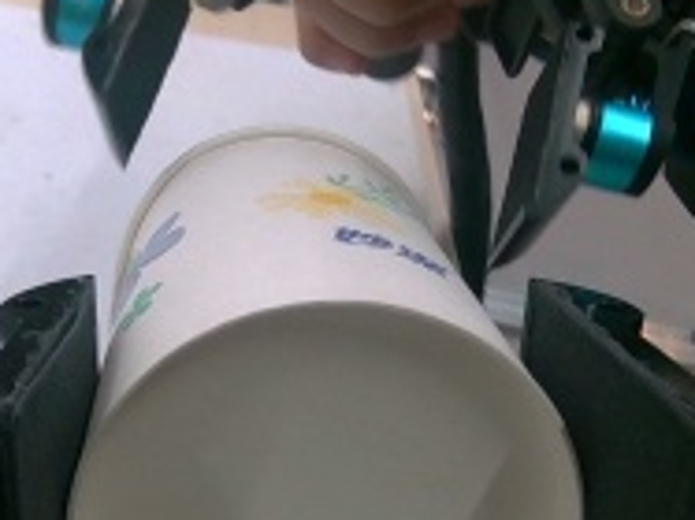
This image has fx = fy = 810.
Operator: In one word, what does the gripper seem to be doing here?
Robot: Grasping
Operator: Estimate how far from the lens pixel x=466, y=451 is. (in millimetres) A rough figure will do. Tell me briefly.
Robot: It's roughly 81 millimetres from the lens.
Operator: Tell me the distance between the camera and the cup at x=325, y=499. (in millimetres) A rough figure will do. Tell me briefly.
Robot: I'd say 79 millimetres.
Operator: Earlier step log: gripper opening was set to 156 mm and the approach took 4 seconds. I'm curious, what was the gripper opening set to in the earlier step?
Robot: The gripper opening was set to 156 mm.
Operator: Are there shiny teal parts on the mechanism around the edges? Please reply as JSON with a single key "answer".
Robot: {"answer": "yes"}
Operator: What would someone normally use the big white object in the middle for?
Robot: Holding drinks
